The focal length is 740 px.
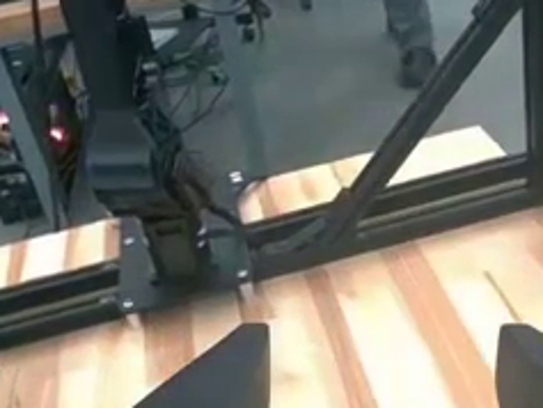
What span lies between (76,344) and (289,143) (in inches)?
83.16

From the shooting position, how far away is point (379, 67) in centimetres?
319.0

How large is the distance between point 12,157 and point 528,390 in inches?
103.86

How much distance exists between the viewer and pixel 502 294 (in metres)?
0.618

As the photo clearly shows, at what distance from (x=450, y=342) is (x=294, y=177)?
324mm

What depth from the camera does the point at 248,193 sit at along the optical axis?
0.840m

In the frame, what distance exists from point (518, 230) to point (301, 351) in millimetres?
243

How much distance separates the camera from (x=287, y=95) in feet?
10.294

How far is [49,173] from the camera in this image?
208.8cm

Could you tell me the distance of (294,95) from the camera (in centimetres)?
312.2

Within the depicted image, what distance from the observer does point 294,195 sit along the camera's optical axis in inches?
32.07

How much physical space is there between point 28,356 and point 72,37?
0.295 metres

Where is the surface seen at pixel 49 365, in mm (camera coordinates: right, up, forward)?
(-196, -144, 668)

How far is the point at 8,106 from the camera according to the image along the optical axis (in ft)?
6.545

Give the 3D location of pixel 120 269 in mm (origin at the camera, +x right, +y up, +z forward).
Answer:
(-146, -65, 735)

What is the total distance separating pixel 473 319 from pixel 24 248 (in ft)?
1.658

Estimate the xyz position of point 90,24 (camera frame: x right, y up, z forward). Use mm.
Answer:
(-134, 134, 569)

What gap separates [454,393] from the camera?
538 millimetres
